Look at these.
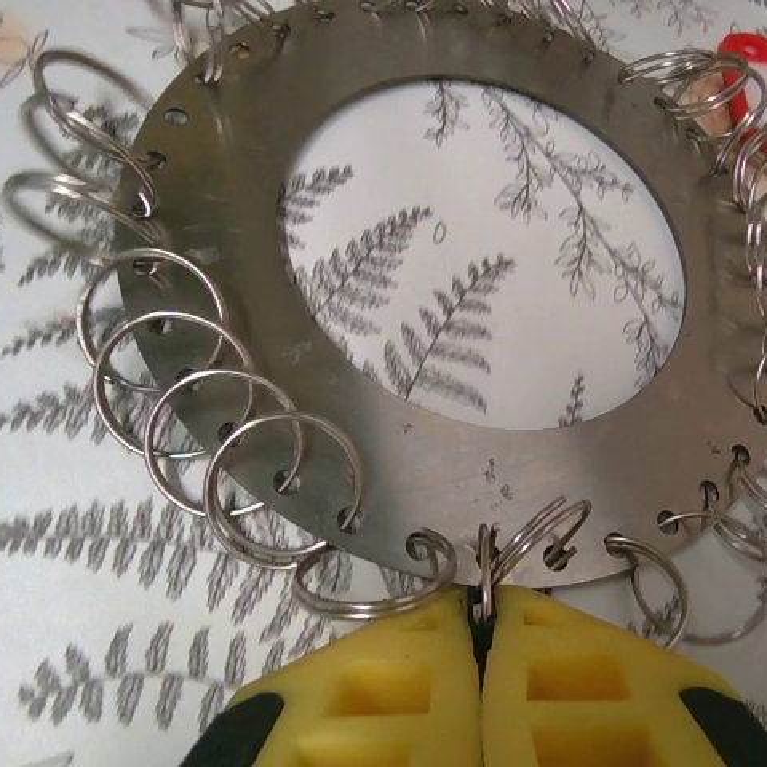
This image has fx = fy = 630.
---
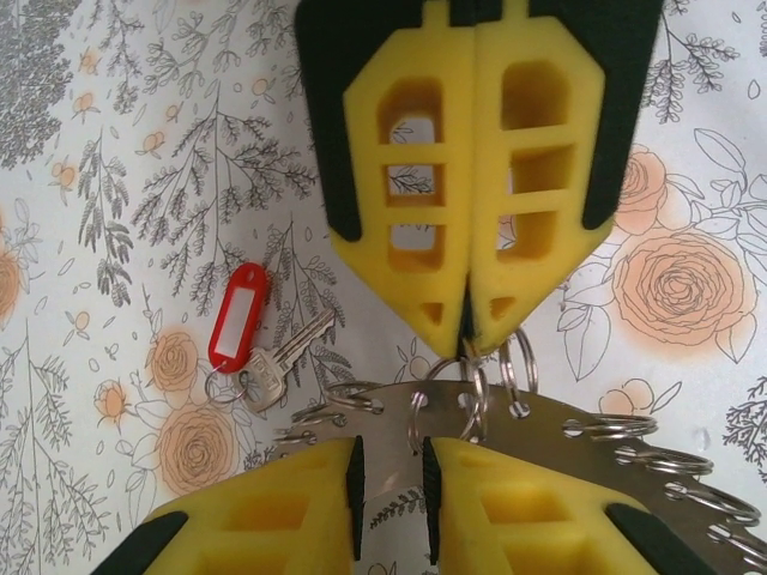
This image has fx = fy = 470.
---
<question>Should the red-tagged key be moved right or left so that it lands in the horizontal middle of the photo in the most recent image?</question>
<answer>right</answer>
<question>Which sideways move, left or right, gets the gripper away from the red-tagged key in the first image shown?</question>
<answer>left</answer>
